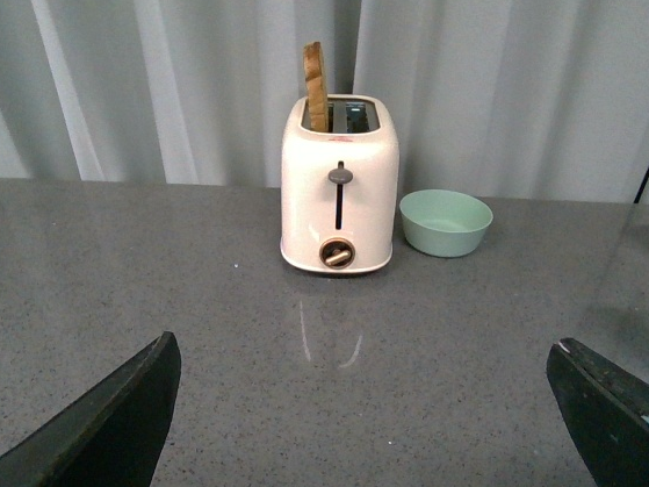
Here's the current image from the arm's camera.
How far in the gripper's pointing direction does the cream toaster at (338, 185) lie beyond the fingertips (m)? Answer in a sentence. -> The remaining forward travel before the fingers are even with the cream toaster at (338, 185) is 0.364 meters.
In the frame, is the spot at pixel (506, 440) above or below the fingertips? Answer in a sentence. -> The spot at pixel (506, 440) appears below the fingertips in the frame.
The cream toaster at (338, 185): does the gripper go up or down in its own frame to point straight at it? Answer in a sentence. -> In the end effector's frame, the vertical direction toward the cream toaster at (338, 185) is down.
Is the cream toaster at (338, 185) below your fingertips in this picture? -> No.
